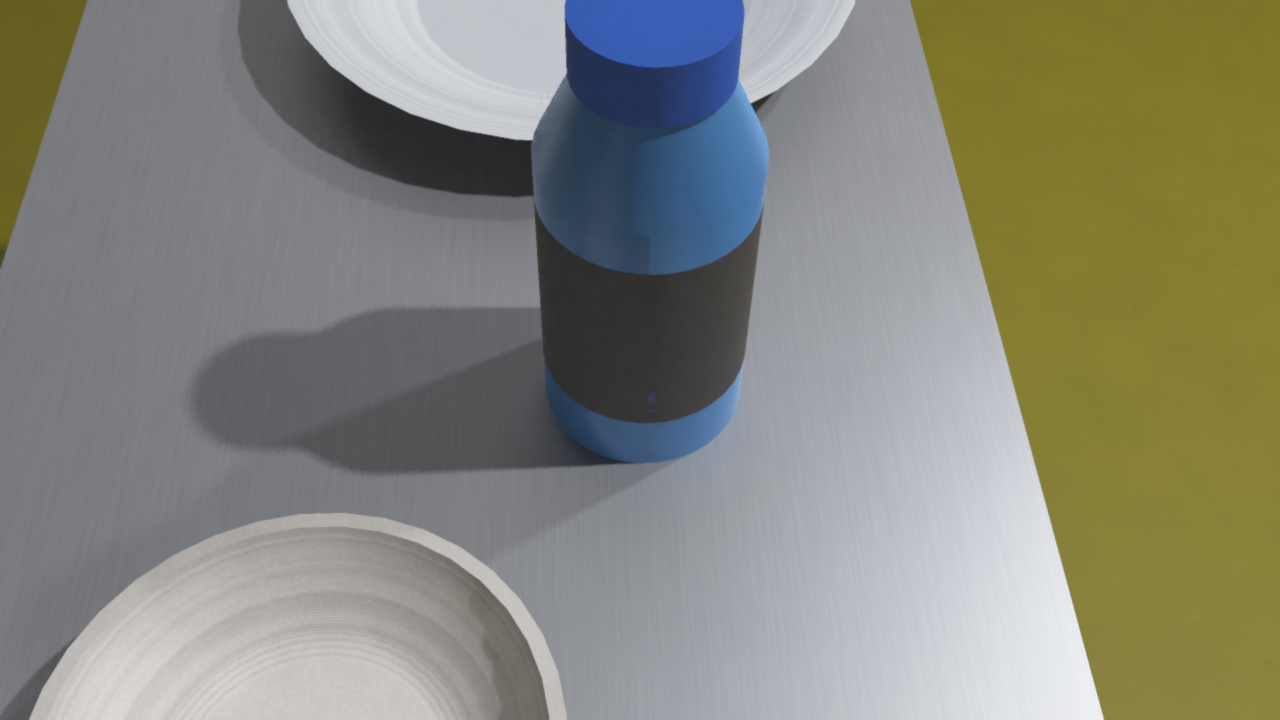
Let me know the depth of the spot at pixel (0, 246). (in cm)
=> Somewhere near 97.5 cm.
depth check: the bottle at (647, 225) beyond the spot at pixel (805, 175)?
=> no
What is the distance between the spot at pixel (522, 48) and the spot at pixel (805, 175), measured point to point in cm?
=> My estimate is 8.7 cm.
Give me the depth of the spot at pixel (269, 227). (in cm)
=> Approximately 33.5 cm.
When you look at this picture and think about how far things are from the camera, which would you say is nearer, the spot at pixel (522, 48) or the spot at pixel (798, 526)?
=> The spot at pixel (798, 526) is in front.
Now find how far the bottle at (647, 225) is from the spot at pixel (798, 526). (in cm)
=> Roughly 8.2 cm.
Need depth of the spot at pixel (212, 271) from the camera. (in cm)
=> That's 32.5 cm.
